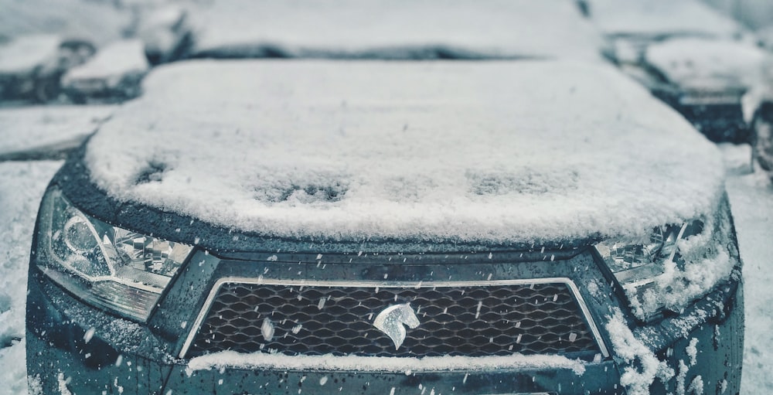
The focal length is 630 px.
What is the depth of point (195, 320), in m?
1.345
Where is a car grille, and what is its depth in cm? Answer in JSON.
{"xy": [361, 307], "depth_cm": 135.7}
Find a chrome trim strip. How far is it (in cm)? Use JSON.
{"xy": [389, 285], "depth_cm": 131.9}
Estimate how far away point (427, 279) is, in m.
1.321
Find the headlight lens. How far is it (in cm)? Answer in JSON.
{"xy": [104, 260], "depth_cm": 142.6}
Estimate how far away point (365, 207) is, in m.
1.384
